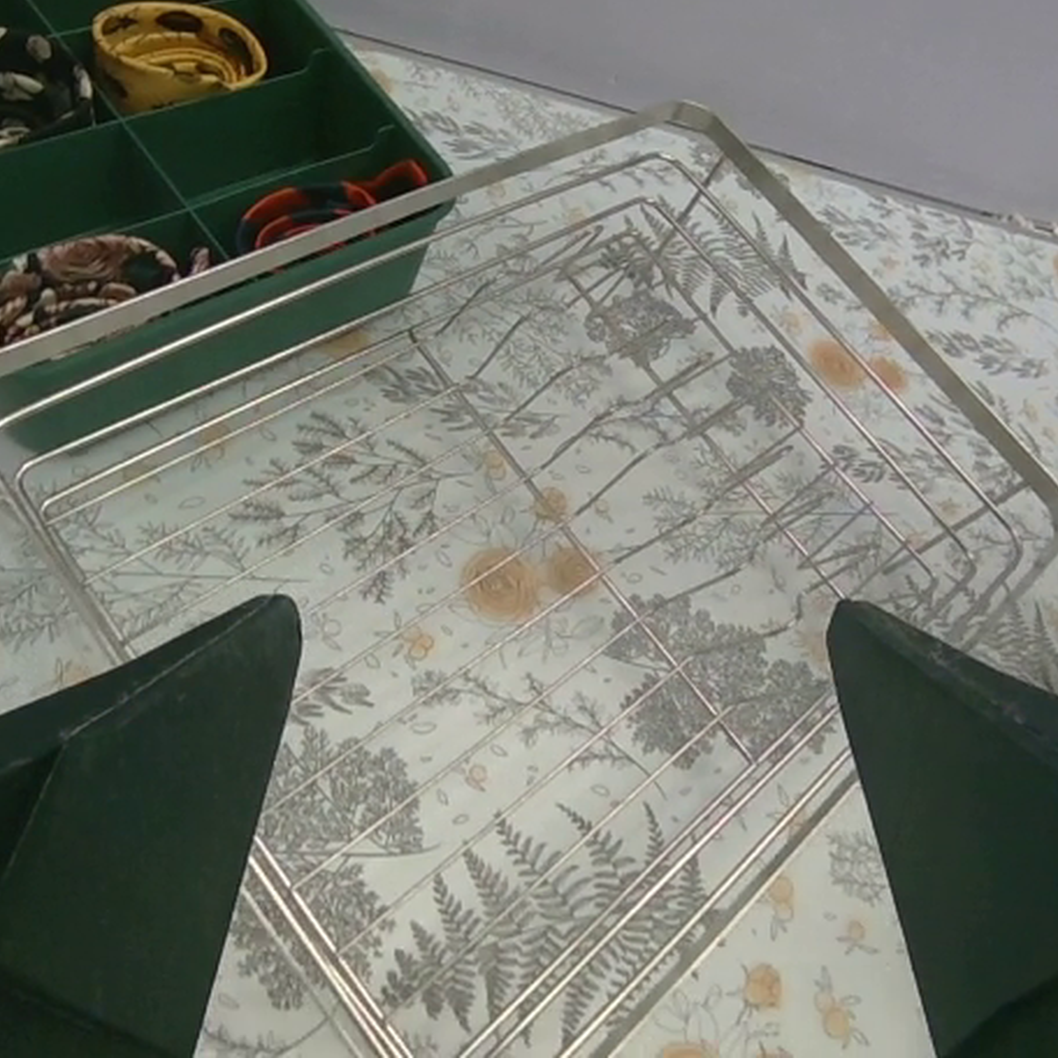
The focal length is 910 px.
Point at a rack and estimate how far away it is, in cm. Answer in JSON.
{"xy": [567, 499], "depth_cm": 48.9}
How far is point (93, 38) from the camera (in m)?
0.42
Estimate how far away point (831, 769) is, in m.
0.46
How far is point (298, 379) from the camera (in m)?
0.46
